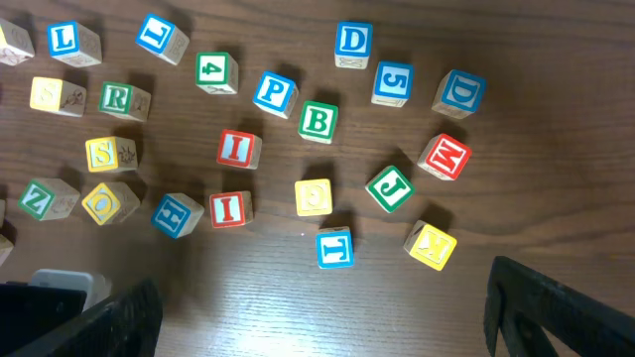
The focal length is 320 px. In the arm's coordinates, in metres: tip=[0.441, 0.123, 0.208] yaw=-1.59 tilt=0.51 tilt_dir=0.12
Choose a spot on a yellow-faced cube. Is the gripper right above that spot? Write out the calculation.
Yellow-faced cube: pixel (314, 202)
Where the gripper would land: (331, 233)
Error right in the image ≈ -0.015 m
Error up in the image ≈ 0.026 m
Image right, in the arm's axes = (cos(yaw), sin(yaw)) = (cos(-1.59), sin(-1.59)) = (-0.019, -1.000)
Image up, in the arm's axes = (-sin(yaw), cos(yaw)) = (1.000, -0.019)
Move = error right · image right + error up · image up = -0.015 · (-0.019, -1.000) + 0.026 · (1.000, -0.019) = (0.026, 0.015) m
Target = tip + move = (0.441, 0.123) + (0.026, 0.015) = (0.467, 0.138) m
Length of the move = √(0.026² + 0.015²) = 0.030 m
Lined up (within 0.02 m)? 0.030 ≥ 0.02, so no
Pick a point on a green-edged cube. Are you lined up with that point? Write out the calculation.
Green-edged cube: pixel (389, 187)
Where the gripper would land: (331, 233)
Error right in the image ≈ 0.048 m
Error up in the image ≈ 0.039 m
Image right, in the arm's axes = (cos(yaw), sin(yaw)) = (cos(-1.59), sin(-1.59)) = (-0.019, -1.000)
Image up, in the arm's axes = (-sin(yaw), cos(yaw)) = (1.000, -0.019)
Move = error right · image right + error up · image up = 0.048 · (-0.019, -1.000) + 0.039 · (1.000, -0.019) = (0.038, -0.049) m
Target = tip + move = (0.441, 0.123) + (0.038, -0.049) = (0.479, 0.074) m
Length of the move = √(0.038² + (-0.049)²) = 0.062 m
Lined up (within 0.02 m)? 0.062 ≥ 0.02, so no
